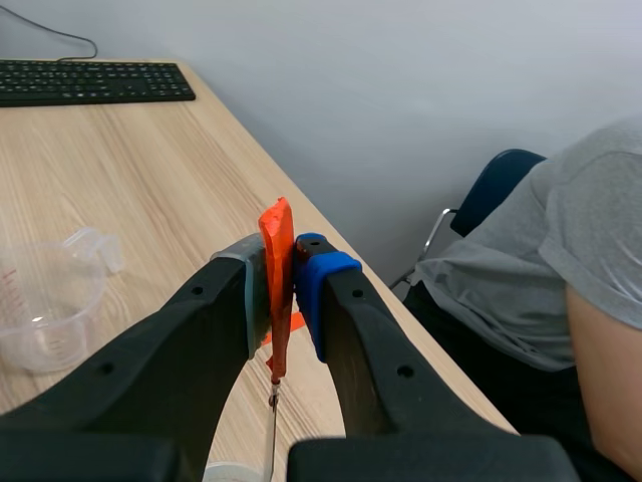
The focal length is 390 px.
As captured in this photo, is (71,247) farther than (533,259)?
No

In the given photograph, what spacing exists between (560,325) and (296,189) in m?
0.48

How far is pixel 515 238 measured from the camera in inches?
26.09

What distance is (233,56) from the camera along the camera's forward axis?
807 millimetres

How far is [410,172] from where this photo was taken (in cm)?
95.2

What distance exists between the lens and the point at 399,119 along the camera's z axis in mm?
866

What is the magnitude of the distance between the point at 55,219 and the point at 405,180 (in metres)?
0.73

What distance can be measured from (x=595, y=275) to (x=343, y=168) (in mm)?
605

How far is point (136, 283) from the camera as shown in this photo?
1.437ft

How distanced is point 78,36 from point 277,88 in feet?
1.39

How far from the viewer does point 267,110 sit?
87.9cm

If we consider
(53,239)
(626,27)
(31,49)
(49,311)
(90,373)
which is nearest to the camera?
(90,373)

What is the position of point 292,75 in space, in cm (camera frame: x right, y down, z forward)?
(-7.2, -34.2, 82.3)

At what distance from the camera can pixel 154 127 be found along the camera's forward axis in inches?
25.29

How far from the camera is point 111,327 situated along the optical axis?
0.40 metres

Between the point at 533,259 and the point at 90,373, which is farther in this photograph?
the point at 533,259

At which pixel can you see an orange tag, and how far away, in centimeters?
(276,263), 10.9 centimeters

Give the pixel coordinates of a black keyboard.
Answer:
(91, 81)

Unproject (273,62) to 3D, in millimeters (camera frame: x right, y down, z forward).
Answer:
(-111, -363, 808)
